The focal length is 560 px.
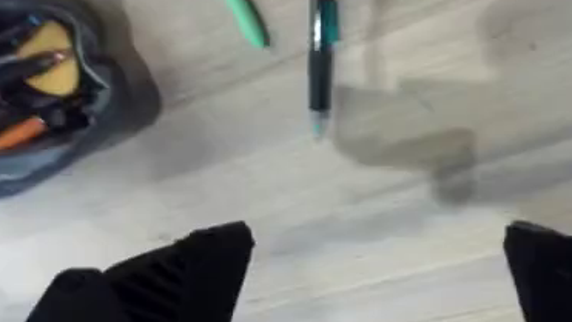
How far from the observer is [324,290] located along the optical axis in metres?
0.373

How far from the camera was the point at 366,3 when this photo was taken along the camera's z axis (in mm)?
311

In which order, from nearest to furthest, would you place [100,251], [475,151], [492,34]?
1. [492,34]
2. [475,151]
3. [100,251]

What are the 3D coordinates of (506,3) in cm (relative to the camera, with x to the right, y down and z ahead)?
(11.5, -8.2, 28.6)

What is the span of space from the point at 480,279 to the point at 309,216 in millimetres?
115

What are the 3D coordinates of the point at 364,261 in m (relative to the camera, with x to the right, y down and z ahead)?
(0.050, 0.064, 0.357)

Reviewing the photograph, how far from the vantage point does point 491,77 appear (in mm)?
299

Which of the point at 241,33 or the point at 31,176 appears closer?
the point at 31,176

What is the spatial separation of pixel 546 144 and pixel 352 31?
125mm

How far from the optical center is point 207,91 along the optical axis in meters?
0.357

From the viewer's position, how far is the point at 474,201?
0.321m

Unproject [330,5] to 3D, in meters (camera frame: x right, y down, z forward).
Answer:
(0.025, -0.085, 0.314)

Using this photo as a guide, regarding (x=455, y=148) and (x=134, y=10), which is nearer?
(x=455, y=148)

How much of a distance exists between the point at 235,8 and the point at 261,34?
0.064ft

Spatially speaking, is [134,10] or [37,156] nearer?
[37,156]

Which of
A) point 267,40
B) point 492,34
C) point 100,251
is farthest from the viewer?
point 100,251

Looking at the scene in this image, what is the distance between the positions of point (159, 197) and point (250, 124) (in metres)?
0.086

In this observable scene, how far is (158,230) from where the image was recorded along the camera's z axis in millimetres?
399

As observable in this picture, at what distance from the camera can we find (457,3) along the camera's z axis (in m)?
0.294

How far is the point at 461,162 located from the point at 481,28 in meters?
0.076

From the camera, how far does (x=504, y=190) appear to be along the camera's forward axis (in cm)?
31.3

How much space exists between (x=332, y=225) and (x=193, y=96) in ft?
0.382

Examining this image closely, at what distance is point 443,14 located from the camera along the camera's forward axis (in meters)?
0.298
